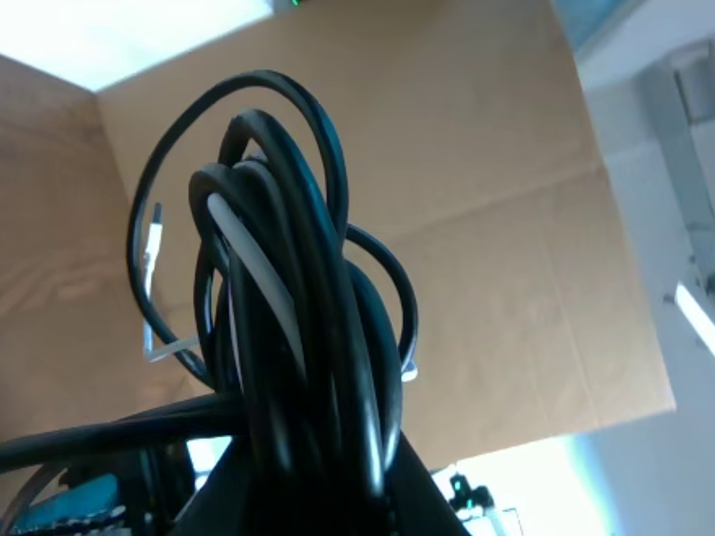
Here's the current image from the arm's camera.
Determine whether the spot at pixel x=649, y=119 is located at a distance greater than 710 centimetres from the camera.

No.

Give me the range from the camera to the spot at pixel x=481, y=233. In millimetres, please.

Around 844 millimetres.

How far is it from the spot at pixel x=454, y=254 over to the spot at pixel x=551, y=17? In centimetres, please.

Roughly 38 centimetres.

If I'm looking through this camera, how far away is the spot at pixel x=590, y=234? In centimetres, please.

Maybe 83 centimetres.

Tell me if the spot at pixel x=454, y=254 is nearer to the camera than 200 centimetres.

Yes.

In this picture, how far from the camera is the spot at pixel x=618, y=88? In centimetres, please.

That's 298 centimetres.

